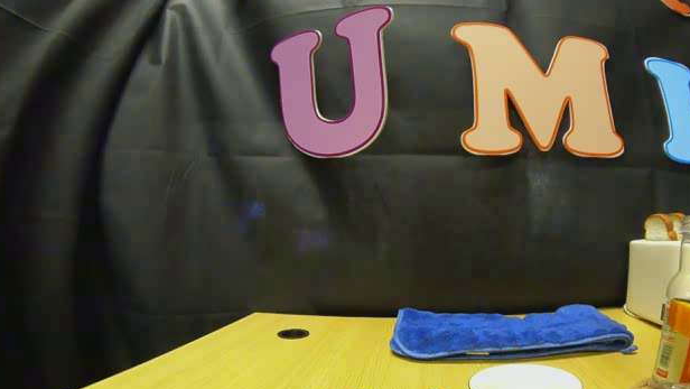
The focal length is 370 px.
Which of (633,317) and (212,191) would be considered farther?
(212,191)

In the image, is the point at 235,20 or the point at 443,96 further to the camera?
the point at 235,20

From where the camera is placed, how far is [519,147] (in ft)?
1.964

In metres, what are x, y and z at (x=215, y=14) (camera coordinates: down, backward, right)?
(-0.515, -0.757, -0.341)

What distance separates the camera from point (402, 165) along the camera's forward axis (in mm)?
656

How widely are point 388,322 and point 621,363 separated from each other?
16.68 inches

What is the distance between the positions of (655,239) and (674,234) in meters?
0.051

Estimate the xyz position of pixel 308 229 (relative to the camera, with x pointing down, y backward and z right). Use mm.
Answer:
(76, -708, -73)

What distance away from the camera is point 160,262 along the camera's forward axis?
2.195ft

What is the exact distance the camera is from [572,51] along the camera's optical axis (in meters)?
0.586

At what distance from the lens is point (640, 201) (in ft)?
1.790

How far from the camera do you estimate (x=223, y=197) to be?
72.9 cm

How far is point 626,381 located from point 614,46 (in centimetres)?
75.1

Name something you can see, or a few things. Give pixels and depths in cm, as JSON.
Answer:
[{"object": "folded blue towel", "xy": [506, 332], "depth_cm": 39.8}]

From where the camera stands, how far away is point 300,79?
2.276 ft

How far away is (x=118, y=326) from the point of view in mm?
609

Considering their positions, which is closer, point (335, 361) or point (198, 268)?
point (335, 361)

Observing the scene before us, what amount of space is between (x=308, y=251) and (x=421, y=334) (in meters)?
0.330
